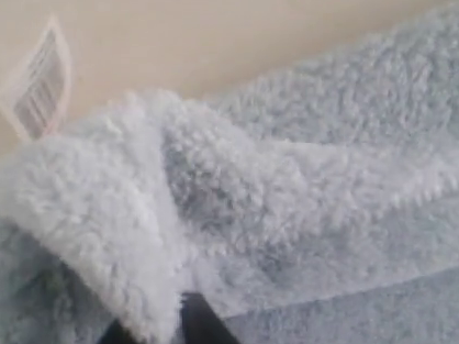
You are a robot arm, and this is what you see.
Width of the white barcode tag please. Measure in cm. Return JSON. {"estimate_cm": 1.7}
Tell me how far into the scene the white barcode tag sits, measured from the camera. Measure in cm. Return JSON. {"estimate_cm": 14.9}
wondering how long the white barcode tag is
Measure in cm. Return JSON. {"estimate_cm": 2.7}
